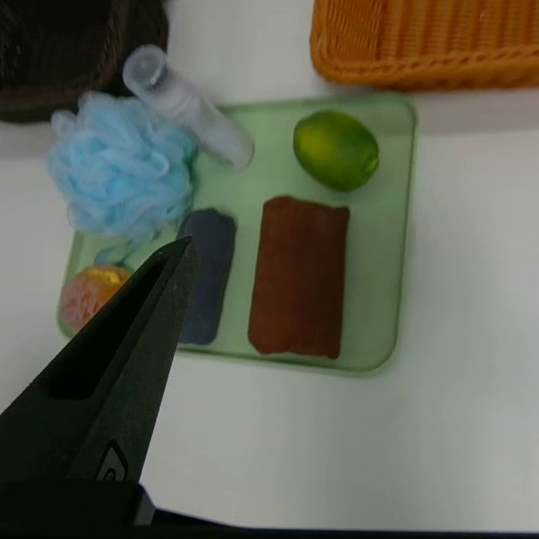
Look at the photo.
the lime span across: 3.0 in
